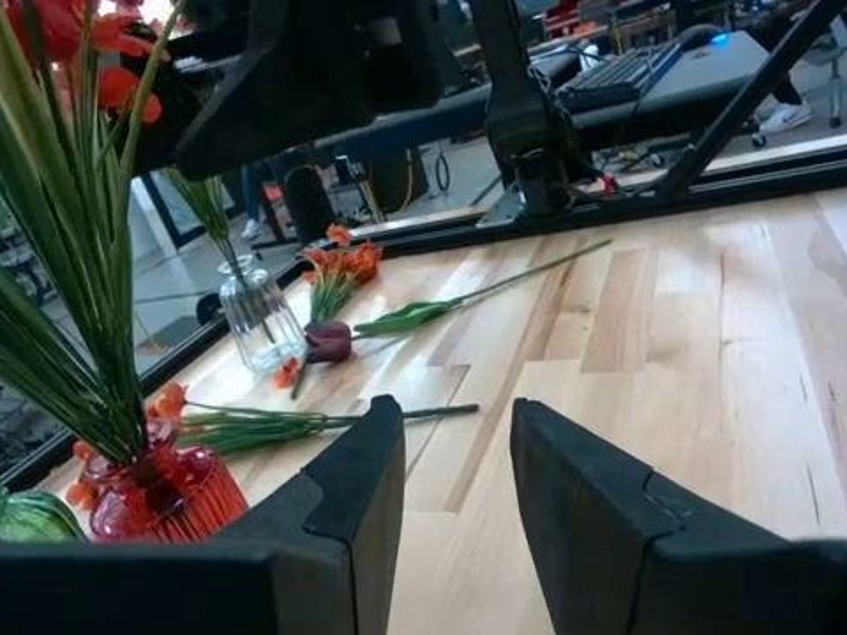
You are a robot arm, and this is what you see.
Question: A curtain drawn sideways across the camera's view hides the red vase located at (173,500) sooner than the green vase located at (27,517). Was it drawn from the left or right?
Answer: Right

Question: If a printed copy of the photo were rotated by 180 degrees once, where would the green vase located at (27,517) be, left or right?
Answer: Right

